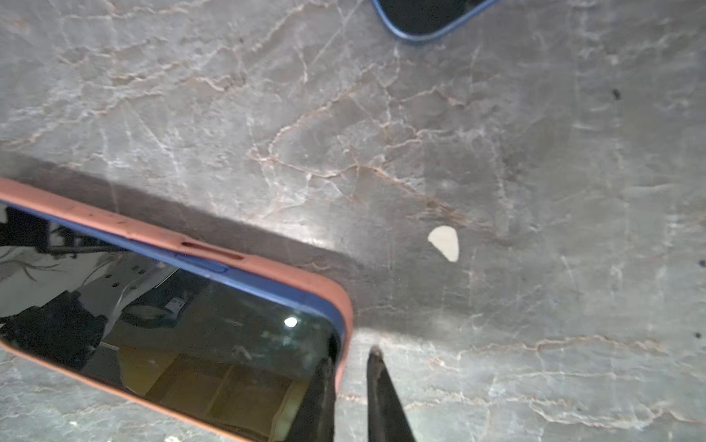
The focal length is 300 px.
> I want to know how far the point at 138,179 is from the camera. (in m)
0.108 metres
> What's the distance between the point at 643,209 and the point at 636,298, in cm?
2.7 centimetres
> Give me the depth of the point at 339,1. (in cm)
8.2 centimetres
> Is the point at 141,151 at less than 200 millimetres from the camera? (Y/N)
Y
